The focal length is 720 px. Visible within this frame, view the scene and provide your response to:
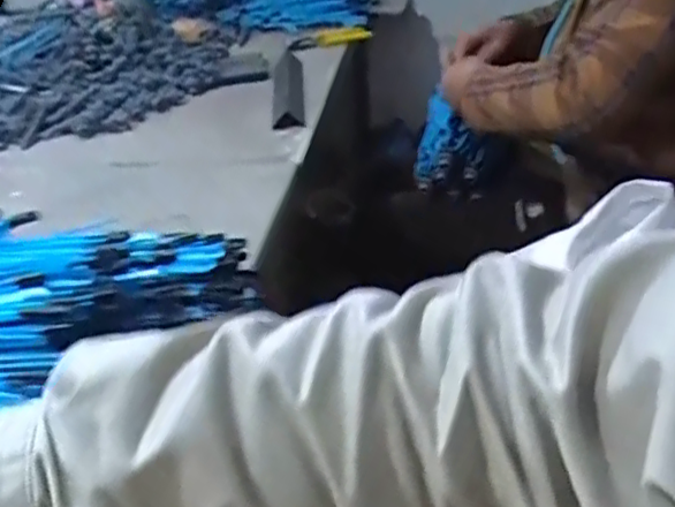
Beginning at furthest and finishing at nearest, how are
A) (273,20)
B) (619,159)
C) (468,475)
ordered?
(273,20), (619,159), (468,475)

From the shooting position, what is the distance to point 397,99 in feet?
5.20

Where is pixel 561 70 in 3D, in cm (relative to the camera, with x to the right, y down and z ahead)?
(24.6, -20.0, 79.2)

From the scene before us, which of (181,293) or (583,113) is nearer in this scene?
(181,293)

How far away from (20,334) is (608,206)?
60.2 centimetres

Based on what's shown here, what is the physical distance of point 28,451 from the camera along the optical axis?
0.26m

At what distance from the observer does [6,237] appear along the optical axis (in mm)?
497

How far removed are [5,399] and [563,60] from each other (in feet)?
2.19

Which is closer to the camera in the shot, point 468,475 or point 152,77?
point 468,475

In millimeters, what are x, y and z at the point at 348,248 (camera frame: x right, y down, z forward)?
(17, -8, 1126)

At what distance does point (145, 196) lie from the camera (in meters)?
0.81

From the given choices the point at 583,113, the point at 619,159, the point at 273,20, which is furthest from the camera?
the point at 273,20

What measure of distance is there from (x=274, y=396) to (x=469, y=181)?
31.28 inches

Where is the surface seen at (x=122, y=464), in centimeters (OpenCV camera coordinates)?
(-7.0, 6.8, 23.4)

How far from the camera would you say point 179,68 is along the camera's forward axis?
109.1cm

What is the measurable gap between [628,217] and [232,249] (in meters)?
0.44

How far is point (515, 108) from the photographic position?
2.744 feet

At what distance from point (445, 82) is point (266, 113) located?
0.27 metres

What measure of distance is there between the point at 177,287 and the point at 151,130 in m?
0.48

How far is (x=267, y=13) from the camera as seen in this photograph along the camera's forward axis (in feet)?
4.39

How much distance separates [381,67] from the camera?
153.9 centimetres

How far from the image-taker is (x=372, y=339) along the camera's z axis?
9.46 inches

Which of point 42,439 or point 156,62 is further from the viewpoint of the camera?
point 156,62
